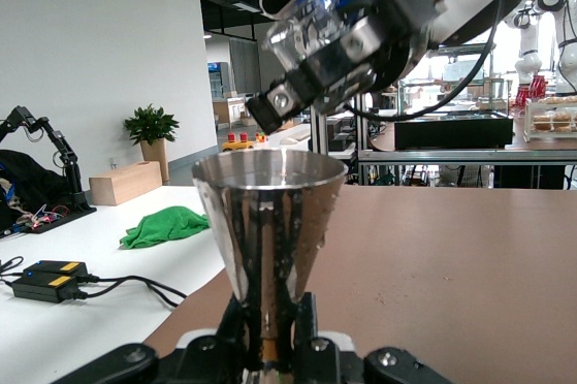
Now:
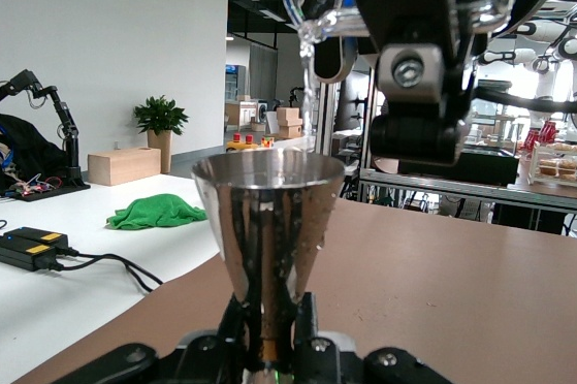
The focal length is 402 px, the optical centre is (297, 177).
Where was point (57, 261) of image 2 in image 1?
[80, 290]
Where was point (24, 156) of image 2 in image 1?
[25, 187]
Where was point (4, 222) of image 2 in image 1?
[21, 258]
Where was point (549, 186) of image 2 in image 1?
[546, 141]
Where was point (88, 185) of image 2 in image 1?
[94, 208]
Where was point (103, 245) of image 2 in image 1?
[121, 266]
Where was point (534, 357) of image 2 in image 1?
[553, 316]
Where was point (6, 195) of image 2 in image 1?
[16, 230]
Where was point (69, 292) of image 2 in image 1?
[98, 318]
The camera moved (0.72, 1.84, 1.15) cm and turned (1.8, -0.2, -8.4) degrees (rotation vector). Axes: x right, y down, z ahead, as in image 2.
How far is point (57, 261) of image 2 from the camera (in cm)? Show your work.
In image 1: (80, 290)
Lens distortion: small
Corrected for the turn = (80, 290) rotated by (-1.8, 0.2, 8.4) degrees = (65, 270)
Shift in y = 270 - 261 = 9 px, too small to triangulate
Depth by eye ≈ 67.5 cm
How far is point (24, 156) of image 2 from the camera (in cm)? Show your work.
In image 1: (25, 187)
Lens distortion: small
Corrected for the turn = (25, 187) rotated by (-1.8, 0.2, 8.4) degrees = (28, 160)
Shift in x = 28 - 24 = 4 px, too small to triangulate
Depth by eye ≈ 143.7 cm
